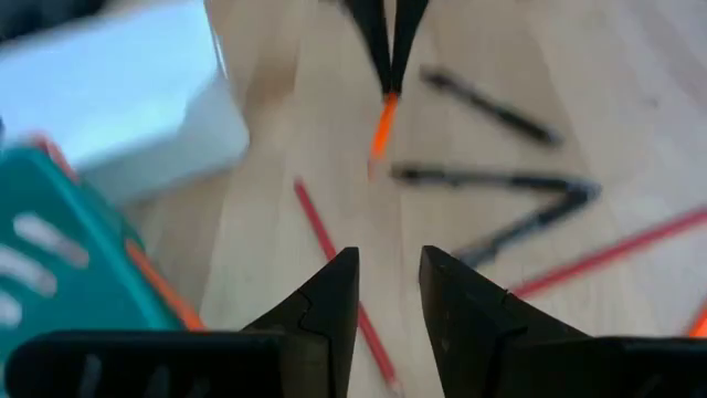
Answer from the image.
**Question:** Do the fingers need to come up or go down in the wrist cam's view to aim at the red pencil near (x=377, y=347)?
**Answer:** In the wrist camera frame, the gripper points at the red pencil near (x=377, y=347) by going down.

**Question:** Do the fingers need to come up or go down in the wrist cam's view to aim at the teal basket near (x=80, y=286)?
**Answer:** In the wrist camera frame, the gripper points at the teal basket by going down.

**Question:** How much do the fingers need to go left or right to get in line with the teal basket?
**Answer:** Relative to the jaws, the side-to-side position of the teal basket is 216 mm left.

**Question:** How much more forward travel do the fingers need to be level with the teal basket?
**Answer:** For the fingertips to be even with the teal basket, the arm must advance 129 mm.

